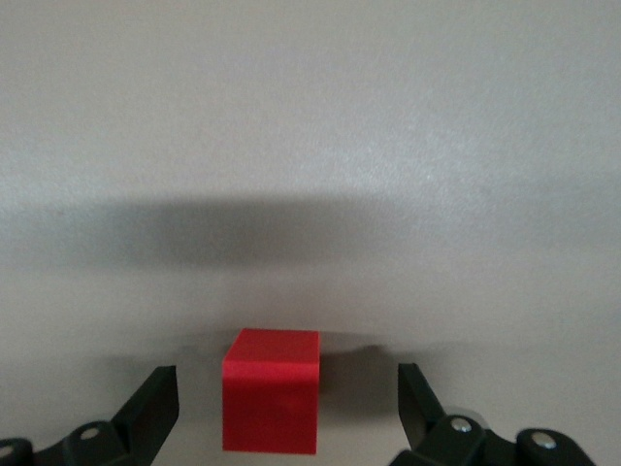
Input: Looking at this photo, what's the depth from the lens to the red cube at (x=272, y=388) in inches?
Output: about 5 inches
